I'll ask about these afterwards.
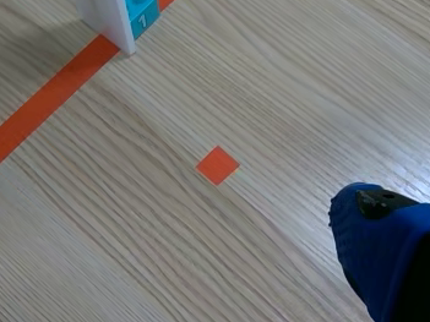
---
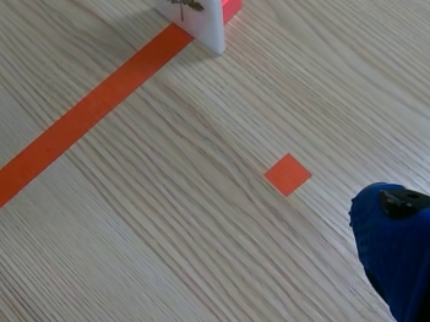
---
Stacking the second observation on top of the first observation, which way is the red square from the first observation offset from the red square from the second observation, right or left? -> left
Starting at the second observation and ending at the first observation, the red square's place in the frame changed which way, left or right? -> left
